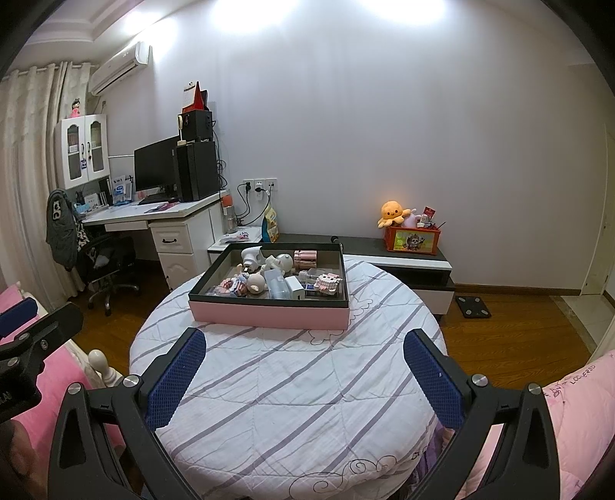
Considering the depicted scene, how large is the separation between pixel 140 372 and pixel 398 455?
37.6 cm

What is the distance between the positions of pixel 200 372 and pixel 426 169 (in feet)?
5.16

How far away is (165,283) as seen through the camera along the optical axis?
72.23 inches

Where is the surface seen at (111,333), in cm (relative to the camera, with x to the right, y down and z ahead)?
(-139.0, 50.2, 124.3)

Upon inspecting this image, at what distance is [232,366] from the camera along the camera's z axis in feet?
1.03

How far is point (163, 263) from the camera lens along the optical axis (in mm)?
1316

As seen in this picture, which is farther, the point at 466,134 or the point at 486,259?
the point at 486,259

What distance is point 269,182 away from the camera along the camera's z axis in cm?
152.7

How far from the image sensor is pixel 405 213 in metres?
1.29

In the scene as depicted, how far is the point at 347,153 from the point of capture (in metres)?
1.36

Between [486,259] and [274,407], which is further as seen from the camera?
[486,259]

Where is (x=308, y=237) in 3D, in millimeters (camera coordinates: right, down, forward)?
(33, -179, 1587)

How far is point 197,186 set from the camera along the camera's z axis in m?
1.30

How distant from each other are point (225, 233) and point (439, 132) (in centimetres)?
160.8

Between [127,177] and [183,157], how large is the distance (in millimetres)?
1078

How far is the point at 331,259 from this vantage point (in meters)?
0.57

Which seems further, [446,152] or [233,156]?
[233,156]
